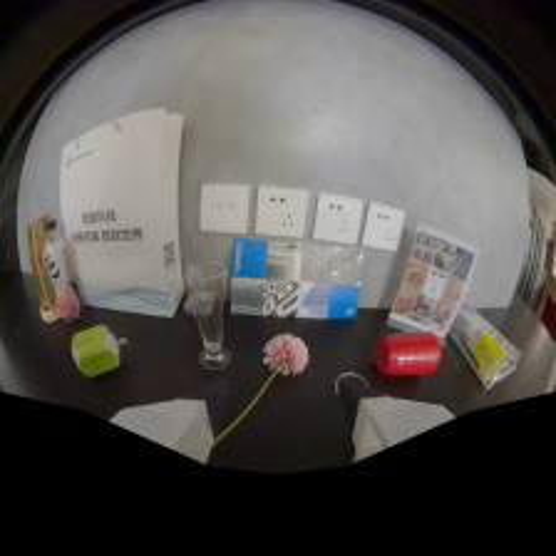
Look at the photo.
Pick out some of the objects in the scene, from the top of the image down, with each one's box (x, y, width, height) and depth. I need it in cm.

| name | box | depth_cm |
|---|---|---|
| white paper bag | [60, 109, 124, 206] | 23.1 |
| white wall socket | [201, 184, 50, 49] | 36.0 |
| white wall socket | [256, 186, 52, 52] | 36.8 |
| white wall socket | [313, 194, 49, 49] | 37.3 |
| white wall socket | [362, 204, 43, 47] | 38.5 |
| blue and white box | [231, 238, 134, 82] | 39.3 |
| clear glass vase | [186, 261, 45, 109] | 21.8 |
| red cylinder | [375, 333, 67, 42] | 25.1 |
| pink flower | [263, 333, 47, 42] | 28.2 |

